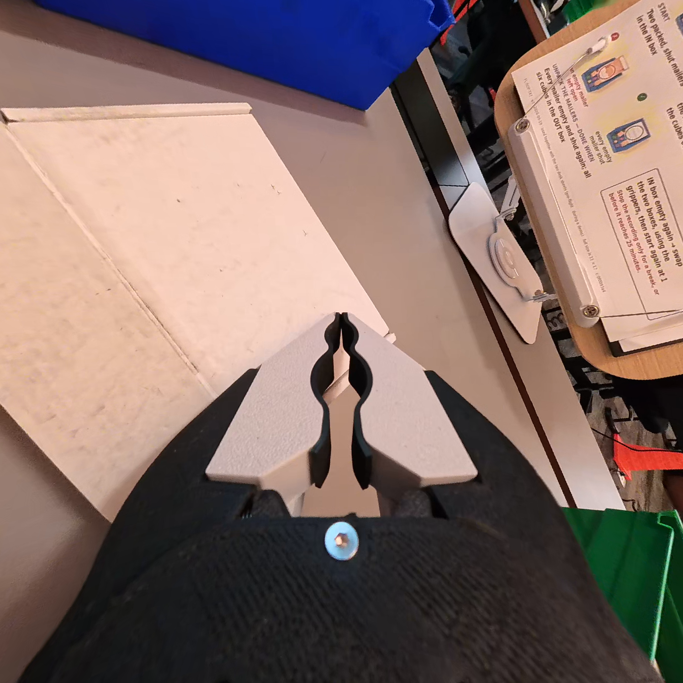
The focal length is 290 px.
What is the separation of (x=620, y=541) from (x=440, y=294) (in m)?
0.275

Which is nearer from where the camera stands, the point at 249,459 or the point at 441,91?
the point at 249,459

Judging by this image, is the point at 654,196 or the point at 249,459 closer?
the point at 249,459

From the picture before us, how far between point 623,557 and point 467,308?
0.843 feet

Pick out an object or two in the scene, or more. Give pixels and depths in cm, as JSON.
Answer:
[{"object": "blue bin", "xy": [259, 37], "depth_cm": 20.7}, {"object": "green bin", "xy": [628, 576], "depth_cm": 21.9}, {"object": "printed sheet", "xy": [599, 177], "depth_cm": 26.6}]

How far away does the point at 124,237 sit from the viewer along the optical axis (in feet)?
0.355

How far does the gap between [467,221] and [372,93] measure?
0.196 m

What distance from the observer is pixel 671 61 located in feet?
0.800

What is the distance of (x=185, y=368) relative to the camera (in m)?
0.110

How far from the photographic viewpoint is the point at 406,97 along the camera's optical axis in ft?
1.266

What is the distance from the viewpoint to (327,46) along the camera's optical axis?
229 mm

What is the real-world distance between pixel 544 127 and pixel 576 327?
0.198 metres

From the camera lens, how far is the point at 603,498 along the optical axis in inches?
17.04

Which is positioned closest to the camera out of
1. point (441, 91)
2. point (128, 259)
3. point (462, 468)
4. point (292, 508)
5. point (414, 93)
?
point (462, 468)

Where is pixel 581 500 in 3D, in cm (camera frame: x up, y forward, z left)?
(-21.6, 38.9, -32.6)

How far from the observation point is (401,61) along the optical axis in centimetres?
26.6

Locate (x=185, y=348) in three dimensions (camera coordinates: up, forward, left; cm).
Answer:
(-0.3, 11.0, 6.0)

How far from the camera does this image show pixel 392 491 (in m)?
0.070
